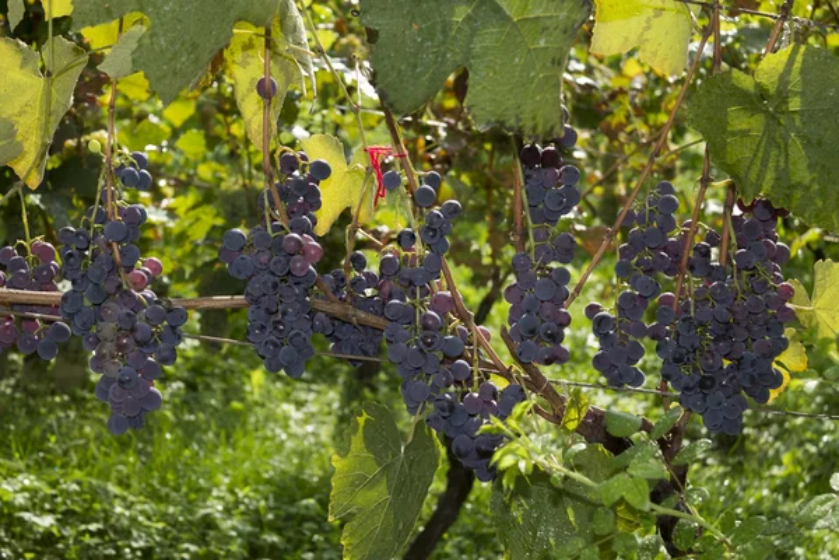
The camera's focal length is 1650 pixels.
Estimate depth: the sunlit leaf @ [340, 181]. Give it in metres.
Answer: About 1.295 metres.
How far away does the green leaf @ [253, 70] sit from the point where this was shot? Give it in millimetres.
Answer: Roughly 1255 millimetres.
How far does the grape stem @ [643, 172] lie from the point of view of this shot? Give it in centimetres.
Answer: About 122.3 centimetres.
